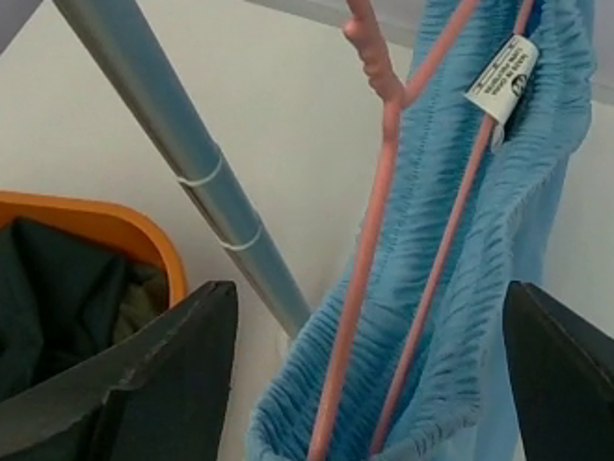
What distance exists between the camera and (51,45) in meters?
0.788

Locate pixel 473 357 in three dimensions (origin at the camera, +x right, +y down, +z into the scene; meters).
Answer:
(0.047, 0.036, 0.205)

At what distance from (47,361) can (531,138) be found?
35.8cm

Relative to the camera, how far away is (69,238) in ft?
1.711

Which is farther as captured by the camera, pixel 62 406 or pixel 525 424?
pixel 525 424

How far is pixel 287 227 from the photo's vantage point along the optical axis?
2.088 ft

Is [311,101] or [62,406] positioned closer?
[62,406]

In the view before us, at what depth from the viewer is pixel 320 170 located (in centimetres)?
65.4

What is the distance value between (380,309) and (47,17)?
69.1 centimetres

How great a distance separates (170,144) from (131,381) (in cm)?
17.7

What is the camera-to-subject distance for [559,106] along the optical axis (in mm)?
251

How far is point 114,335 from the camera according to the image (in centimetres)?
51.5

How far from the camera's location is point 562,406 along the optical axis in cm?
10.4

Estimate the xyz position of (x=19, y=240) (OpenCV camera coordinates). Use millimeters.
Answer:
(-194, 6, 515)

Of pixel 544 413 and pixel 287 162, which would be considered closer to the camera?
pixel 544 413

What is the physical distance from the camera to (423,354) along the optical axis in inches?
8.87

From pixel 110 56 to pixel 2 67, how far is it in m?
0.642
